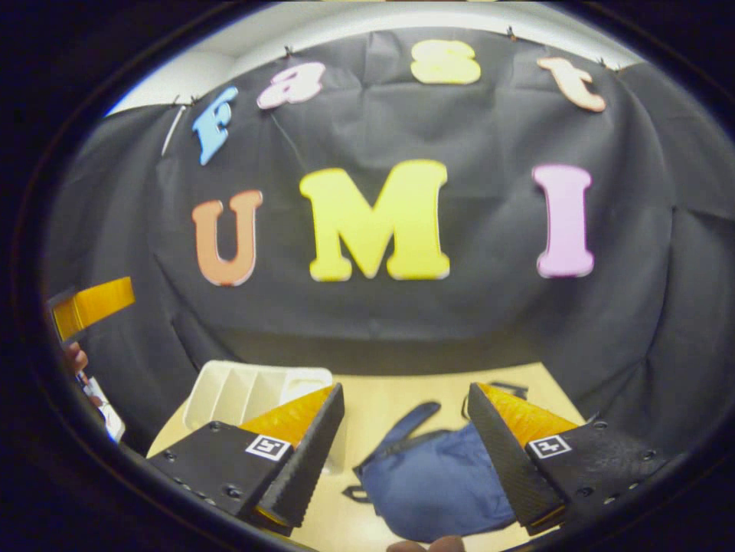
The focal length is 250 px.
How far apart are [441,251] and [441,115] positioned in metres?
0.376

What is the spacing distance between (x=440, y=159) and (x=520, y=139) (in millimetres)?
206

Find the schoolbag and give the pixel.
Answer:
(436, 479)

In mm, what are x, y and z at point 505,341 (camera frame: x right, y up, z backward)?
(376, -198, -594)

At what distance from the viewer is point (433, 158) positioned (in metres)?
0.504

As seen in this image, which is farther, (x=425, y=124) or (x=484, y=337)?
(x=484, y=337)

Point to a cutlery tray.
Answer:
[245, 390]

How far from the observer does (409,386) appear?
0.674 metres

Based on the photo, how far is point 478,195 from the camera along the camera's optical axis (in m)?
0.507

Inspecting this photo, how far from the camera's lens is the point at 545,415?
0.258 feet

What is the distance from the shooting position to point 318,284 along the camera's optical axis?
2.176ft

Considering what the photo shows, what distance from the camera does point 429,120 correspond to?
1.535ft

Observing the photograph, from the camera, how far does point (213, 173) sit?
63.1cm

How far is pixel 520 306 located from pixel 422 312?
0.252m

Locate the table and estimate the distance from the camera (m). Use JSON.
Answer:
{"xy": [390, 414], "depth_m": 0.567}

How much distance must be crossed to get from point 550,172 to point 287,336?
860 millimetres

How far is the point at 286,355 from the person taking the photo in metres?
0.730

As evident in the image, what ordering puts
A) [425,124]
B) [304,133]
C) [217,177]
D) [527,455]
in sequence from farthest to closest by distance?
[217,177] → [304,133] → [425,124] → [527,455]

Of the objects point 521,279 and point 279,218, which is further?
point 279,218

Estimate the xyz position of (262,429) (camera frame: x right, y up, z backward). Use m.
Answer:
(-0.050, -0.074, -0.085)
